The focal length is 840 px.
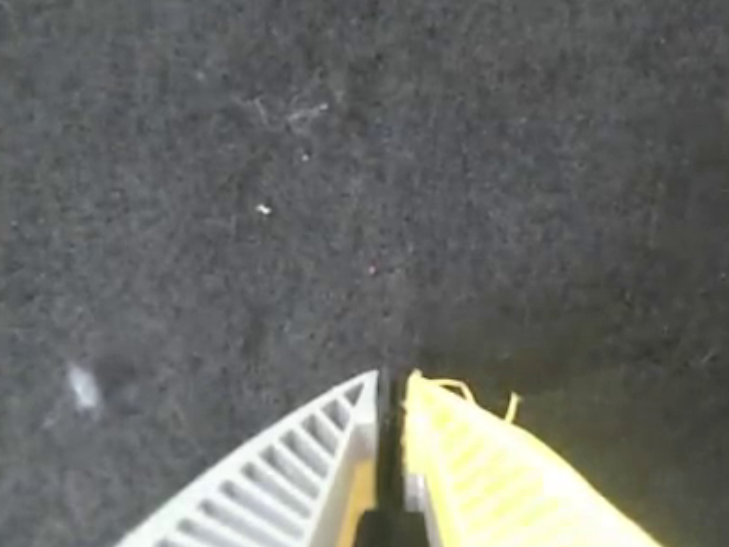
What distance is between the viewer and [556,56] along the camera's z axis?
147 millimetres

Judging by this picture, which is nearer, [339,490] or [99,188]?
[339,490]

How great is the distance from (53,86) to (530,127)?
8.3 centimetres

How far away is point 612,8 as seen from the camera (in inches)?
5.80

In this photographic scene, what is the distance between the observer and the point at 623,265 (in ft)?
0.474

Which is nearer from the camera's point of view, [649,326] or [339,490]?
[339,490]

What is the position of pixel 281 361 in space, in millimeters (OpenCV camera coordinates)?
(-14, 15, 145)

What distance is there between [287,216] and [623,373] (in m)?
0.064

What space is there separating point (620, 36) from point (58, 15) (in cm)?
9.9

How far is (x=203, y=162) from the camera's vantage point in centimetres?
14.8

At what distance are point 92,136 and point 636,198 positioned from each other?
0.312ft

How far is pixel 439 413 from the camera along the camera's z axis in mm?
120

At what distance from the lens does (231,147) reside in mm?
148

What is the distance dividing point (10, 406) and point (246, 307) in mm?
41

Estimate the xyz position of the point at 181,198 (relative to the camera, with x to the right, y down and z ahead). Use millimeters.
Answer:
(-31, -13, 148)

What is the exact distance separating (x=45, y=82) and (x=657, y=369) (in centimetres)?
11.6

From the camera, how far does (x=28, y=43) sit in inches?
5.88

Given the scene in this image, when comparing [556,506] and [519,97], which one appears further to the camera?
[519,97]

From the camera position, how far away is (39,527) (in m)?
0.144

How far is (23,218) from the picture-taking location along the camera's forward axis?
5.82 inches

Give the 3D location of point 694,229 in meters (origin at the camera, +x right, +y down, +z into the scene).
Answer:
(0.058, -0.008, 0.144)
